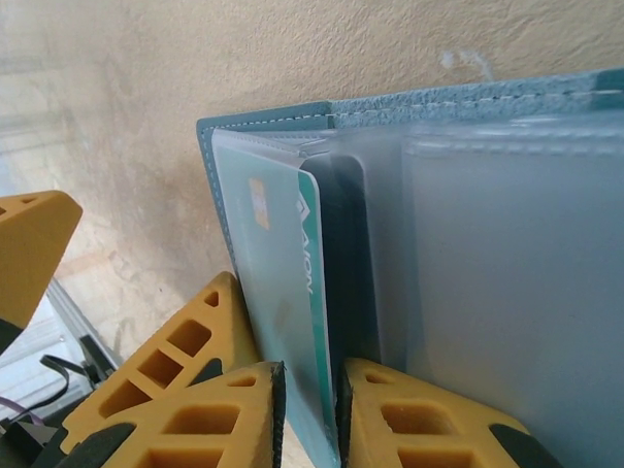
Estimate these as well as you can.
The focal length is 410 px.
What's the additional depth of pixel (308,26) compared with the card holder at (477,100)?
approx. 2.1 cm
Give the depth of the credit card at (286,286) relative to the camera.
approx. 9.0 cm
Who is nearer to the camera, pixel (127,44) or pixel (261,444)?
pixel (261,444)
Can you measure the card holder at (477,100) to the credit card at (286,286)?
approx. 5.3 cm
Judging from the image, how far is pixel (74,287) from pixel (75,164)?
approx. 20.9 cm
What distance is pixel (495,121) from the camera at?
approx. 5.9 cm
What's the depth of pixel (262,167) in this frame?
approx. 8.3 cm
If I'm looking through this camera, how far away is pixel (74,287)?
approx. 41.0 cm
